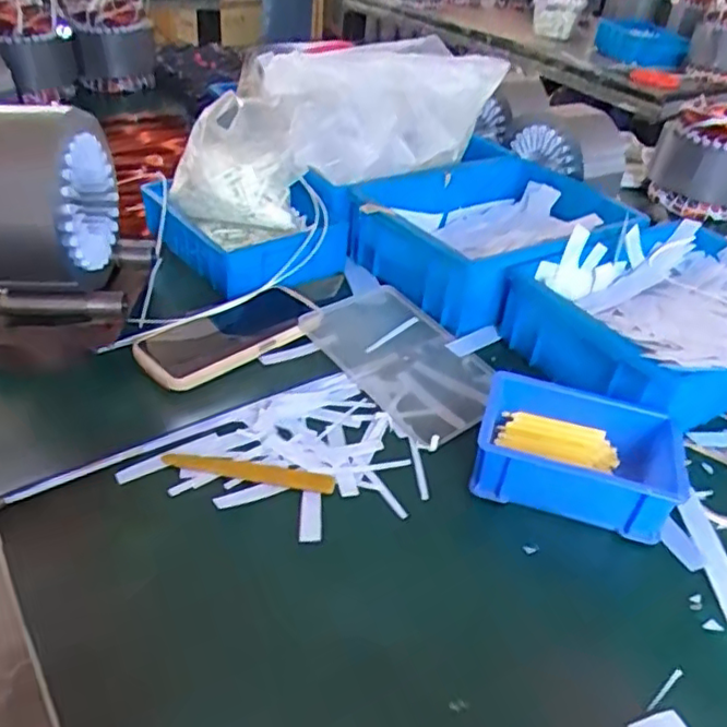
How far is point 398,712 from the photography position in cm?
38.7

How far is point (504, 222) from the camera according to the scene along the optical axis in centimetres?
83.4

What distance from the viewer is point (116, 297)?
0.585m

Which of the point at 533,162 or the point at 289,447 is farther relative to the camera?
the point at 533,162

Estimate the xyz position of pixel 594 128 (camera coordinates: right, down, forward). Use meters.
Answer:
(0.290, -0.296, 0.847)

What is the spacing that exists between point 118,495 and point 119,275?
257 millimetres

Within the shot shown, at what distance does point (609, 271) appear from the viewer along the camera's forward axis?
0.706 metres

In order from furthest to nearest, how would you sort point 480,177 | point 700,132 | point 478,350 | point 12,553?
1. point 700,132
2. point 480,177
3. point 478,350
4. point 12,553

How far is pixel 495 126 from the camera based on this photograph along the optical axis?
980mm

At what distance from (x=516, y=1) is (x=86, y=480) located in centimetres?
212.5

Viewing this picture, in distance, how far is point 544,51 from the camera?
1.529 m

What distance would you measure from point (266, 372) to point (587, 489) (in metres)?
0.288

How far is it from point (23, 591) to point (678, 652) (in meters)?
0.415

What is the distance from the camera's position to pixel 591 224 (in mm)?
722

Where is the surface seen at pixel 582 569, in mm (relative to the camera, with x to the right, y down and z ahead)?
(154, 144, 473)

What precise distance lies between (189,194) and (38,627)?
1.526 ft

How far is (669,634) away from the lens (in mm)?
435

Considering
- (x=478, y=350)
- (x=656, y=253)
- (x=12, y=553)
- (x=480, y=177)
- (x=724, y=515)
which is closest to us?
(x=12, y=553)

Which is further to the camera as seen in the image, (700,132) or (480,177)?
(700,132)

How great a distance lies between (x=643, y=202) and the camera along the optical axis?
1093 millimetres

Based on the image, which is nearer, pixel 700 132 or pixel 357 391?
pixel 357 391

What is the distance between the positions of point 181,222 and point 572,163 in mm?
480

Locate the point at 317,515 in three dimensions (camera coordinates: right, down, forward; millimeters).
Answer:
(-33, 108, 479)
